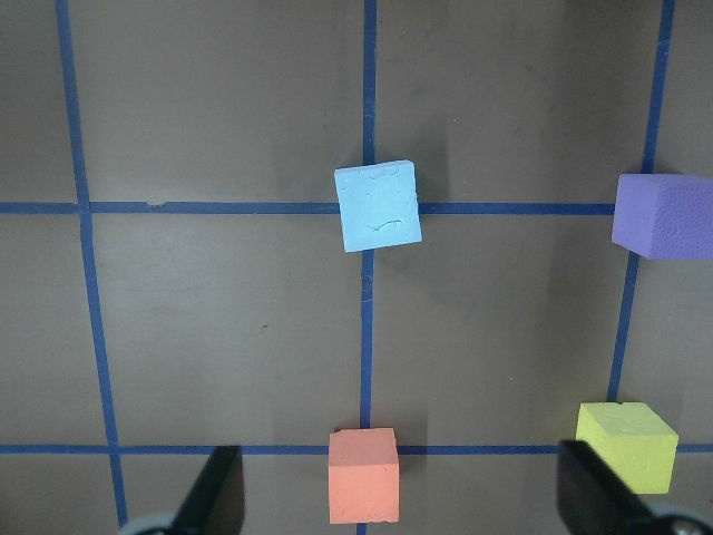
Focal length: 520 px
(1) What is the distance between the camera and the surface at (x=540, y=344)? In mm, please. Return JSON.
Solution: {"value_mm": 485}
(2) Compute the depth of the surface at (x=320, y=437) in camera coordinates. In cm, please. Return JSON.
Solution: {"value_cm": 50.8}
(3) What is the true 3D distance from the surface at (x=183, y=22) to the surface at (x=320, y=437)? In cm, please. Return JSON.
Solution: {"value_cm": 38.7}
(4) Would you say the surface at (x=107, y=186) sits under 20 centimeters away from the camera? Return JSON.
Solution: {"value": false}
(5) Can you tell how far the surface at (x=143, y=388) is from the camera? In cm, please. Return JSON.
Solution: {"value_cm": 49.1}
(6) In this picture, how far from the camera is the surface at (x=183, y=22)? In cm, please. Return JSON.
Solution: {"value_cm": 40.9}
